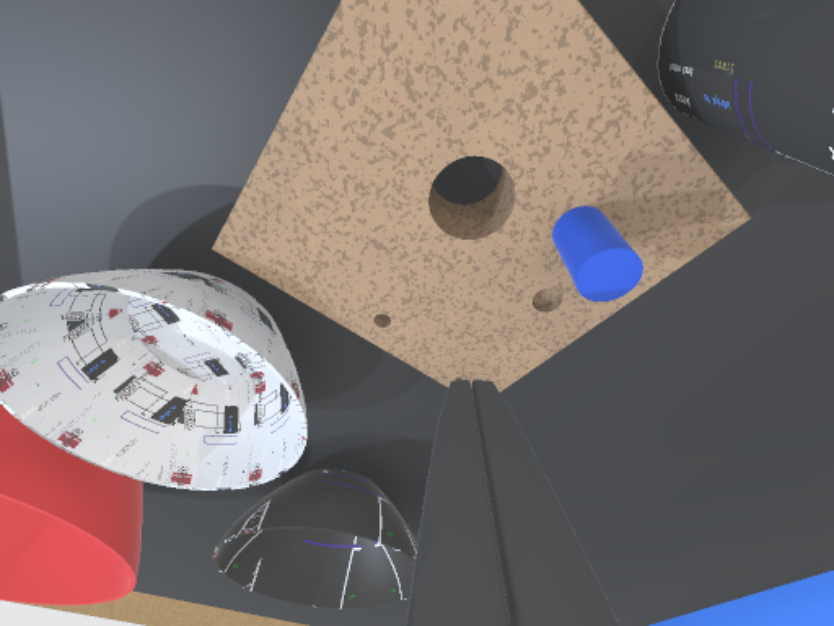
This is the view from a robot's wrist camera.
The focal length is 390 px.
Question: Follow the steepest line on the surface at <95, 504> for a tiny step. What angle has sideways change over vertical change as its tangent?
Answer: about 25°

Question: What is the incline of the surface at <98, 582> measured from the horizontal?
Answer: about 68°

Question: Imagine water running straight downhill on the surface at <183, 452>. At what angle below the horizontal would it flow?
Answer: about 64°

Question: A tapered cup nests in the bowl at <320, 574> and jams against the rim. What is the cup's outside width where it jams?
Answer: about 6.9 inches

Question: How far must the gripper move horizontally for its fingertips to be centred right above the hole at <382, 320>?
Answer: about 2.0 inches

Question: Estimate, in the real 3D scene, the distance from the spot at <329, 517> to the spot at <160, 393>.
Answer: about 6.1 inches

